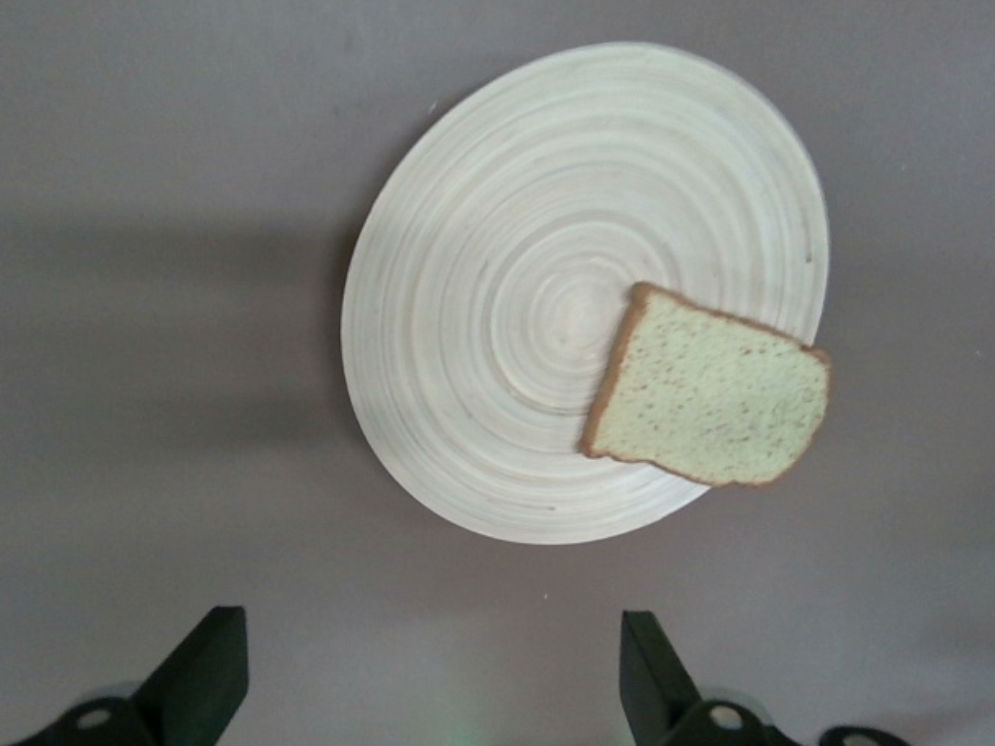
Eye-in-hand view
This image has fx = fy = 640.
As the picture shows it, must the plate at (607, 167) be moved right or left so that it lines up with the unmoving gripper?
Answer: Left.
In the camera's frame, what displacement brings the bread at (712, 396) to where the plate at (607, 167) is? Give left/right, up/down and forward/back.
Answer: Left 7.5 cm; up 12.9 cm; back 4.4 cm.
